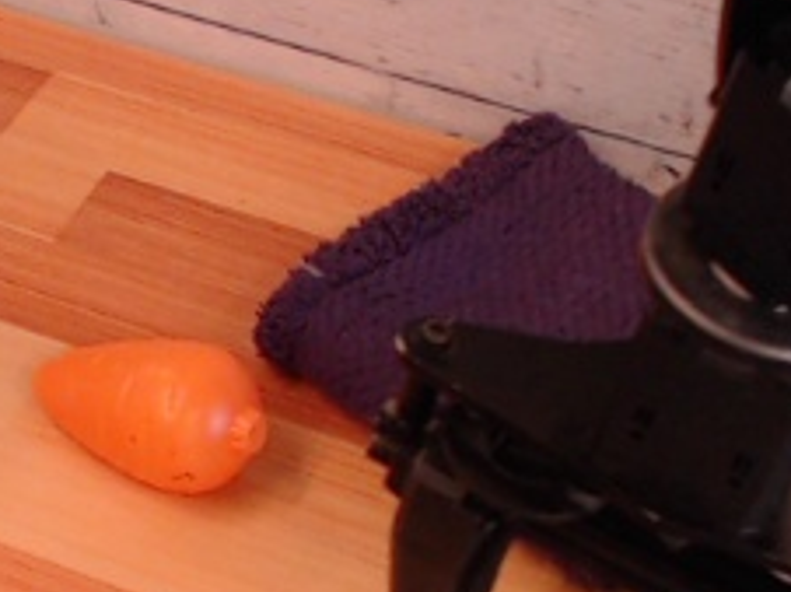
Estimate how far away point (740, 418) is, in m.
0.320
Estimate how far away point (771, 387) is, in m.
0.314
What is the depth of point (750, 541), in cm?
33.4
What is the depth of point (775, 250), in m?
0.300
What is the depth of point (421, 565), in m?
0.372
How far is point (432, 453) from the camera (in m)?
0.361
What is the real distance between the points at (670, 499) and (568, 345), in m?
0.037
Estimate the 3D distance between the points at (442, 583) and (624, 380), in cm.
5.9
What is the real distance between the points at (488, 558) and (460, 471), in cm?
3.5
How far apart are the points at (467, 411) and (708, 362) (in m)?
0.054
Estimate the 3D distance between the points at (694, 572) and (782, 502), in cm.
2.0
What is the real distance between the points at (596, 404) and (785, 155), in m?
0.070
